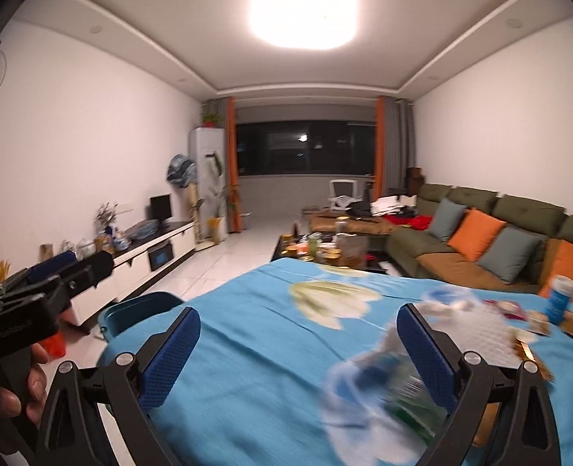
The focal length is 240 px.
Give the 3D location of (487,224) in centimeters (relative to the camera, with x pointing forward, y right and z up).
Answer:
(144.3, 159.2, 8.8)

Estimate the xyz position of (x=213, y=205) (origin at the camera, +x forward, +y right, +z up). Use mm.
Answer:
(3627, -1136, 425)

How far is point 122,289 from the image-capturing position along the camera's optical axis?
157.5 cm

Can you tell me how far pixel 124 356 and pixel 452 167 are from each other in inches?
132.93

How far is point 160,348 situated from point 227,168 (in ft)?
13.157

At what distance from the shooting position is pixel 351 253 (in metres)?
1.226

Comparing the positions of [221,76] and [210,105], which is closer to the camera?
[221,76]

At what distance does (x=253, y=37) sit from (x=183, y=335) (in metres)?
2.848

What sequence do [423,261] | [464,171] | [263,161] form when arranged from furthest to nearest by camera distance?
[263,161] > [464,171] > [423,261]

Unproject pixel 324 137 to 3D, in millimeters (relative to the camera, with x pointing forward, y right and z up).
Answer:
(4595, 755, 1925)

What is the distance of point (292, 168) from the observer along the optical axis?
4.805 metres

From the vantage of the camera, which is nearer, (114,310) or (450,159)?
(114,310)

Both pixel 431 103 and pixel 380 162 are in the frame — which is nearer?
pixel 431 103

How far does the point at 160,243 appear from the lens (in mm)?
2242

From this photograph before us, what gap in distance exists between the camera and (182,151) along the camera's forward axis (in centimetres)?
328.9

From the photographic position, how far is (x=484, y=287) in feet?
3.308

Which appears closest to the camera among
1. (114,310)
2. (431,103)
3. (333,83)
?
(114,310)

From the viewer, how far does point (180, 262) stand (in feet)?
8.988

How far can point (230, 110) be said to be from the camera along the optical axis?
3686mm

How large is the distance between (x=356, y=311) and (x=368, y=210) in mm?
2948

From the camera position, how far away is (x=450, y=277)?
1.196 m

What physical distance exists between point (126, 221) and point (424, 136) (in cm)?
421.2

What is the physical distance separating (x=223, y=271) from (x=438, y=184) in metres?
3.022
